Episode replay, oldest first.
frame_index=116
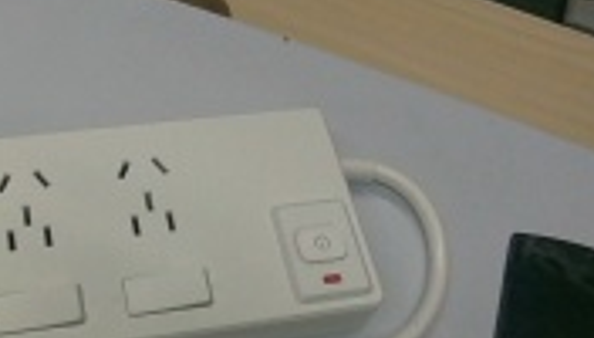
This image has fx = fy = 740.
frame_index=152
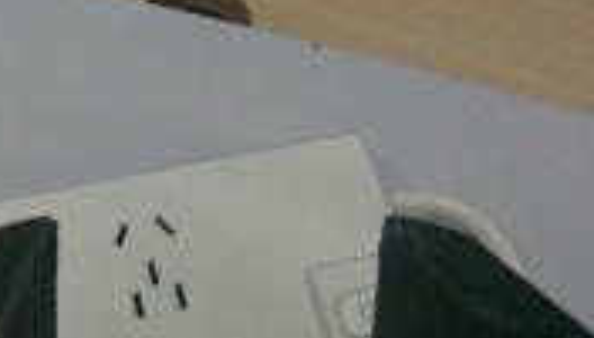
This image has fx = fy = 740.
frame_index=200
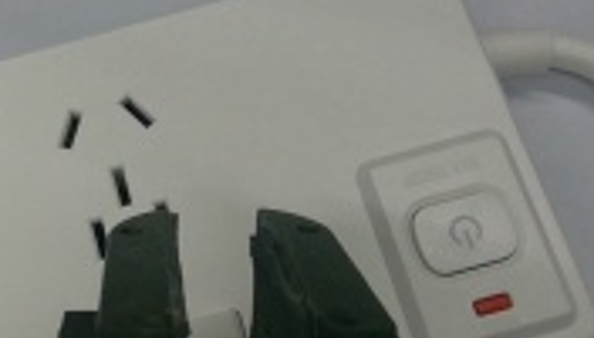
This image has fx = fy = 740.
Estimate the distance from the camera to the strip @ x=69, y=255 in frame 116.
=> Roughly 9.5 in.
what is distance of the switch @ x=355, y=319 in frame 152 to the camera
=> Around 8.4 in.
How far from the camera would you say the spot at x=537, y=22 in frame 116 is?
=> I'd say 17.0 in.
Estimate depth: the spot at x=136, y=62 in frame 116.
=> Looks like 12.7 in.
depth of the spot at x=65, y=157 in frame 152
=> I'd say 10.1 in.
